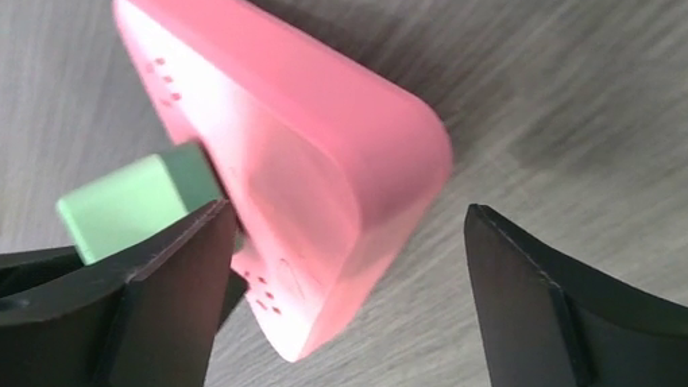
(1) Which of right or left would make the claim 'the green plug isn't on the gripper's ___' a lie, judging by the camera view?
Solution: left
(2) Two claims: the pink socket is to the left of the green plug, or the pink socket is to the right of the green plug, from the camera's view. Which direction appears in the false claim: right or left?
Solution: left
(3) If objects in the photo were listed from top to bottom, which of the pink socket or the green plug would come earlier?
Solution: the pink socket
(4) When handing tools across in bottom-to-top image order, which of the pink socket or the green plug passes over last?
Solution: the pink socket
